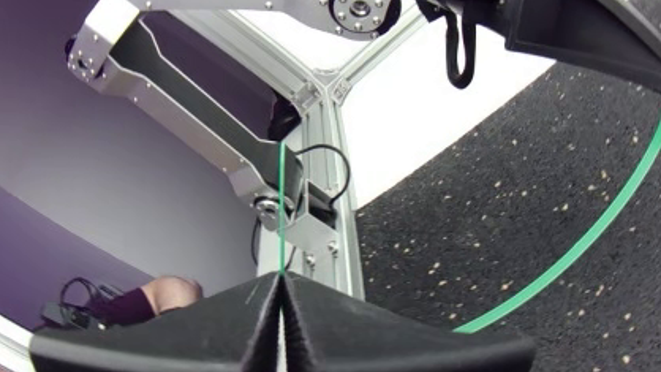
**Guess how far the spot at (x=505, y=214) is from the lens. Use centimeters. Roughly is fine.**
I'd estimate 33 cm.

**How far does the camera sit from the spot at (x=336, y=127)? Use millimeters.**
The spot at (x=336, y=127) sits about 658 mm away.

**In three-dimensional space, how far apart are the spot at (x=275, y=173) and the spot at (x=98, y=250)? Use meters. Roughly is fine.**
1.20 m or so.

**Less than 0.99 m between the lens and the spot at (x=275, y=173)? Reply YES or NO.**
YES

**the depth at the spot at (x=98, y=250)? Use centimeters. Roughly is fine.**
Roughly 120 cm from the viewpoint.

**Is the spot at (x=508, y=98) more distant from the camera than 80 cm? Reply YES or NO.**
NO

